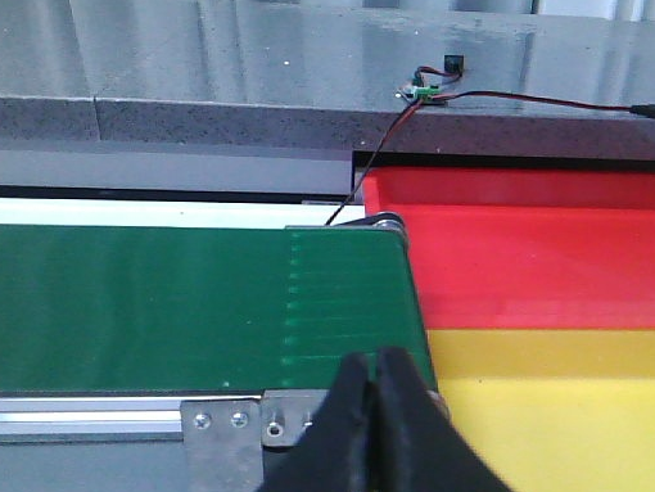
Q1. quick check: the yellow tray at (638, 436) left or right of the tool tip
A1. Compared with the jaws, the yellow tray at (638, 436) is off to the right.

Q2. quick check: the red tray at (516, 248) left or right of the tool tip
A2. Compared with the jaws, the red tray at (516, 248) is off to the right.

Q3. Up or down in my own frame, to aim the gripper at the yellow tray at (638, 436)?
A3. For pointing at the yellow tray at (638, 436), the required vertical shift in the gripper frame is down.

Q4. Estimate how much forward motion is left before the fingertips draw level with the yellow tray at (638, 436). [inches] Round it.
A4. The along-axis distance from the fingertips to the yellow tray at (638, 436) works out to 7 in.

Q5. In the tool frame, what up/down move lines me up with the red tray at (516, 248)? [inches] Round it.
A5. The up/down offset of the red tray at (516, 248) from the tool axis, in the end effector's frame, is 5 in down.

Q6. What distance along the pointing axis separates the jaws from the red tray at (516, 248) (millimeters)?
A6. The gripper's remaining advance to be level with the red tray at (516, 248) is 393 mm.

